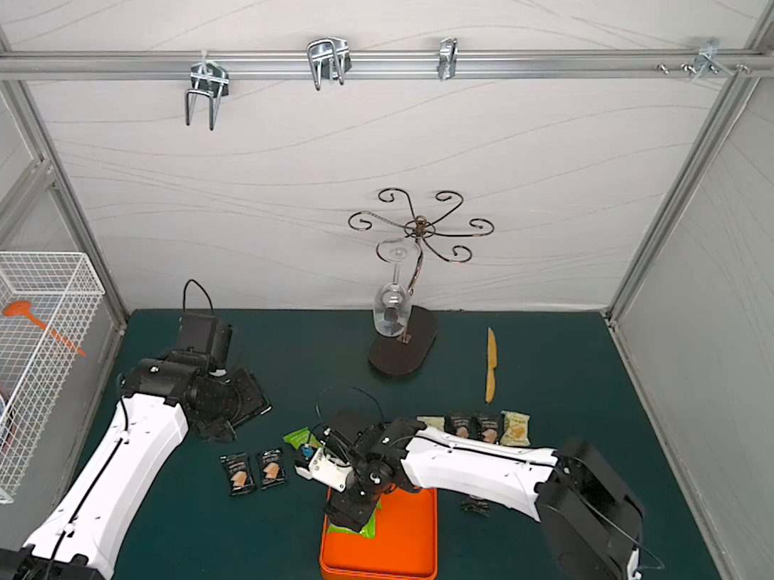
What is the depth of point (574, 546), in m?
0.488
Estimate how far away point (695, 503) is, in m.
0.991
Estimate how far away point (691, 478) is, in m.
1.020
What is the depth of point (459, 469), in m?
0.580
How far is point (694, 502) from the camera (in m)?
0.992
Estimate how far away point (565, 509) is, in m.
0.484
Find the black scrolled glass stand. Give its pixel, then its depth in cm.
(400, 356), 115.5 cm
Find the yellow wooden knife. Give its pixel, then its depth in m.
(492, 352), 1.165 m
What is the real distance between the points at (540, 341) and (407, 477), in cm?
68.5
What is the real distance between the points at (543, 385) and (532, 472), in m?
0.616
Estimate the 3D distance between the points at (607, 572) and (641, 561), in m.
0.105
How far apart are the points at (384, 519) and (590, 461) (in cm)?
47.0
